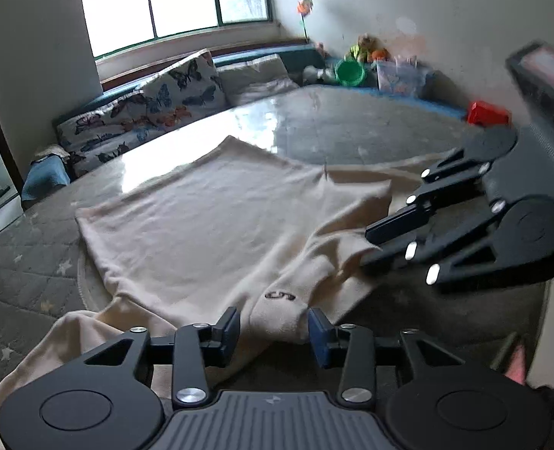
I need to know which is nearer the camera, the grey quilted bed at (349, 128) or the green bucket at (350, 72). grey quilted bed
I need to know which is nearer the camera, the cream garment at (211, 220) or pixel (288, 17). cream garment at (211, 220)
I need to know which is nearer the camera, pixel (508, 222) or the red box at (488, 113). pixel (508, 222)
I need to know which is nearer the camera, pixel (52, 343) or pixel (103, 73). pixel (52, 343)
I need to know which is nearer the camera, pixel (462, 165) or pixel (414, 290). pixel (462, 165)
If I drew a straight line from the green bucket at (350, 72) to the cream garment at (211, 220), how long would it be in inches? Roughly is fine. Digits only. 90
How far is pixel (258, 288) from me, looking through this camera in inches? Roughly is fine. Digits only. 8
